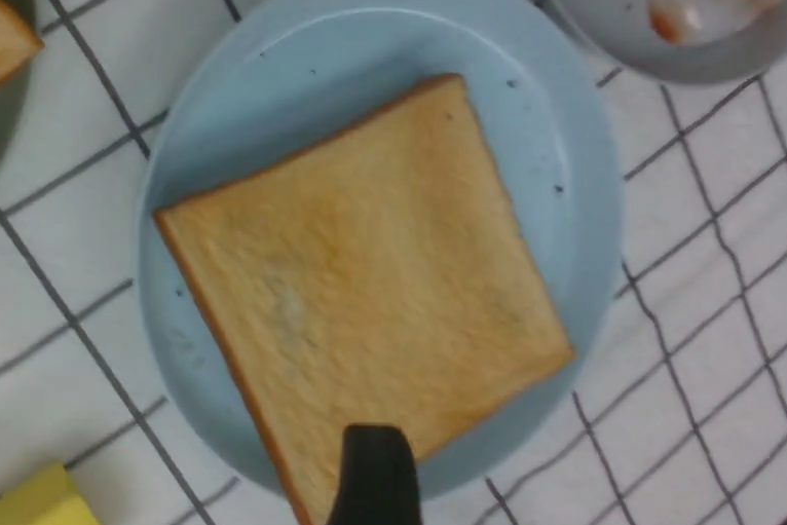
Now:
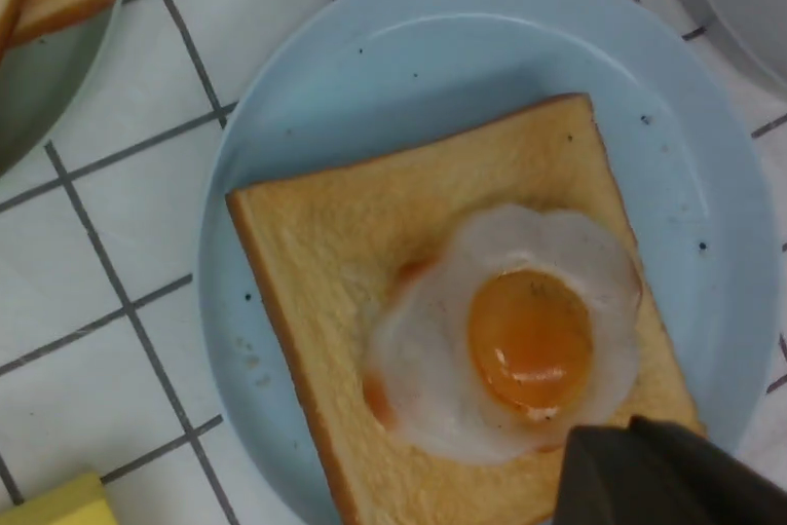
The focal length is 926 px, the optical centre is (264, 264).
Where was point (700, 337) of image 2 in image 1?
[558, 268]
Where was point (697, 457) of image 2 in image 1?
on the gripper
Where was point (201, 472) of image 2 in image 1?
[151, 446]
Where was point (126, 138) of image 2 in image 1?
[50, 162]
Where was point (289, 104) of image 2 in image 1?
[196, 111]
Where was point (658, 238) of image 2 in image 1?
[522, 187]
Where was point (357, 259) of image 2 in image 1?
[272, 259]
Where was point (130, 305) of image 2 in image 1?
[74, 319]
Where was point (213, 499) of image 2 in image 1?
[163, 468]
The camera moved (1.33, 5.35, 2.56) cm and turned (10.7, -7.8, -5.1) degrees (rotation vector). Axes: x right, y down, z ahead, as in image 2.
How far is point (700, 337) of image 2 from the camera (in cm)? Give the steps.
In image 1: (558, 268)
Lens distortion: small
With the camera's turn undone = (558, 268) rotated by (-10.7, 7.8, 5.1) degrees = (703, 483)
Disparity in y = 483 - 337 = 146 px
Pixels from centre = 483 - 264 = 219 px
Depth = (focal length × move down - pixels from centre × move ahead) / disparity = (926 × 5.35 - 219 × 2.56) / 146 = (4954.1 - 560.64) / 146 = 4393.46 / 146 = 30.1 cm
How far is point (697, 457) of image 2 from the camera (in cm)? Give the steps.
In image 1: it moves with the camera, so can't triangulate
Depth ≈ 10.3 cm
